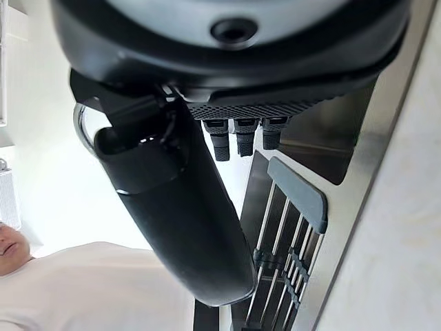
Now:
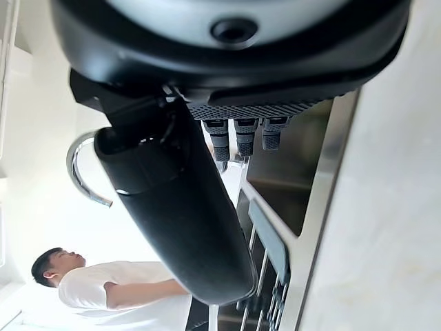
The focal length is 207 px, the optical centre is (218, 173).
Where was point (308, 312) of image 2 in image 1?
[350, 258]
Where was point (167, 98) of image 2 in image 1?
on the gripper
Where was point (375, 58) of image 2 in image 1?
on the gripper
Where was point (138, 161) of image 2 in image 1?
on the gripper
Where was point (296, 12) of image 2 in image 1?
on the gripper
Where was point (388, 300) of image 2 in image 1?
out of view
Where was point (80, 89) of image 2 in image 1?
on the gripper
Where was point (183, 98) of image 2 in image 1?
on the gripper
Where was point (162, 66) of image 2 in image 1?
on the gripper
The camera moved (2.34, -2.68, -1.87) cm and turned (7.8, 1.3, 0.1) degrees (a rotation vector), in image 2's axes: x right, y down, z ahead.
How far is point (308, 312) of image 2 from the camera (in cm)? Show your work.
Match in image 1: (350, 258)
Lens distortion: small
With the camera's turn undone = (350, 258) rotated by (-7.8, -1.3, -0.1) degrees = (352, 291)
Shift in x = 352 − 308 = 44 px
Pixels from centre = 352 − 218 = 134 px
Depth = (focal length × move right − pixels from centre × move ahead) / shift = (207 × 2.34 − 134 × (-1.87)) / 44 = (484.38 − (-250.58)) / 44 = 734.96 / 44 = 16.7 cm
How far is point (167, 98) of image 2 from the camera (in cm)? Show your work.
Match in image 1: it moves with the camera, so can't triangulate
Depth by eye ≈ 5.6 cm
